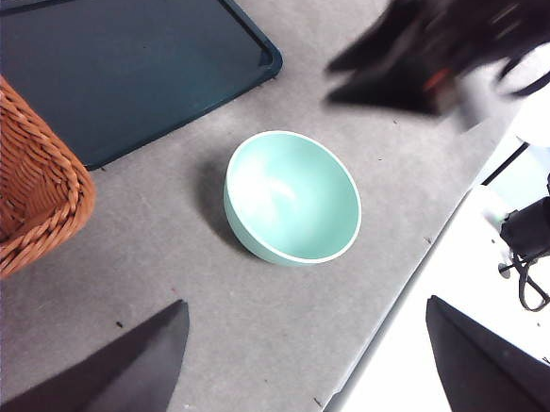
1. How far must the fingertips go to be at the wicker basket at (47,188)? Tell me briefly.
My estimate: 0.221 metres.
